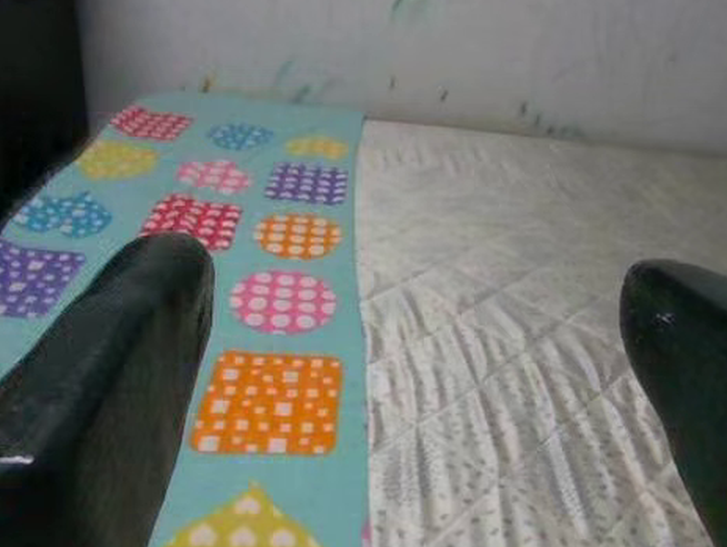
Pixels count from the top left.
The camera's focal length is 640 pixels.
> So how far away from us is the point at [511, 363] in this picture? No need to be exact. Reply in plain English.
Close to 74 cm.
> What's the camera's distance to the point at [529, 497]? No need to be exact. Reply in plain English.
I'd estimate 58 cm.
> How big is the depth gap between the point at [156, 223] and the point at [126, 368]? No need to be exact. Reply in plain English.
85 cm, approximately.
